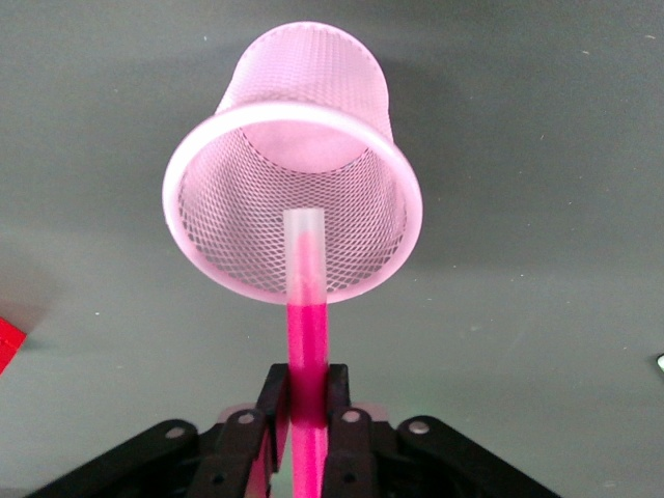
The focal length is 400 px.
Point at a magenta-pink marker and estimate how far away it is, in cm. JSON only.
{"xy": [309, 322], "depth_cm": 14.4}
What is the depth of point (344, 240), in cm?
18.9
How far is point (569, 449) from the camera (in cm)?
53.8
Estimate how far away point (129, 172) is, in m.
0.241
